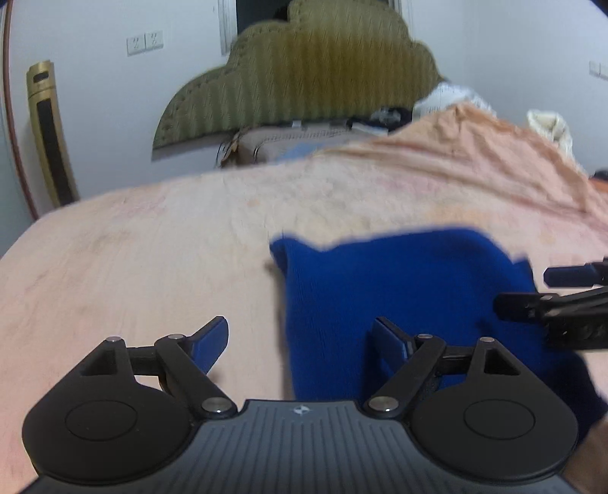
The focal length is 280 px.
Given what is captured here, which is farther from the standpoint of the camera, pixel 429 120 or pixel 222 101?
pixel 222 101

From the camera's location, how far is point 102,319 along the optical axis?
0.23m

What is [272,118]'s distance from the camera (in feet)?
4.24

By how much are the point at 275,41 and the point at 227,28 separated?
0.25m

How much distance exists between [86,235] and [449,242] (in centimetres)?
52.0

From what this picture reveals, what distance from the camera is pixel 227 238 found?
34.7cm

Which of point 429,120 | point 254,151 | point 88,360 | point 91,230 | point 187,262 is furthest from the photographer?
point 254,151

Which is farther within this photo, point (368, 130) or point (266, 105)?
point (266, 105)

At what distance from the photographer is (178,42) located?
94.5 centimetres

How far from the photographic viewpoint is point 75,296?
0.25 metres

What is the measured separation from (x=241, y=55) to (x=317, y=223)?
1163mm

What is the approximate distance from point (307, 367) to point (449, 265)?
0.498 ft

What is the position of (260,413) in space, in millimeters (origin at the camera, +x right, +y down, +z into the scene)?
(-10, 38, 59)

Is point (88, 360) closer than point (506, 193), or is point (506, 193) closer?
point (88, 360)

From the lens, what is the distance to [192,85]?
1056 mm

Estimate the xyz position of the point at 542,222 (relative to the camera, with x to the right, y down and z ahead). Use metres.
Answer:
(0.387, -0.047, 0.332)

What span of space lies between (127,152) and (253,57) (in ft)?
2.42

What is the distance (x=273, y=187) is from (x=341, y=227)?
0.18 meters

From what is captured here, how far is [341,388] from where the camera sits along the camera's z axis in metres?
0.14

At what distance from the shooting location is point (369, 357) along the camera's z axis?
15.6 cm

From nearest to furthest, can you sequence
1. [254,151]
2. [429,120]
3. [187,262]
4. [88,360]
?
[88,360] < [187,262] < [429,120] < [254,151]

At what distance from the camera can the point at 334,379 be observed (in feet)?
0.48

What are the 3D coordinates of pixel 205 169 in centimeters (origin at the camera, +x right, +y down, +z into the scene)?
(-46.9, -40.6, 130.2)
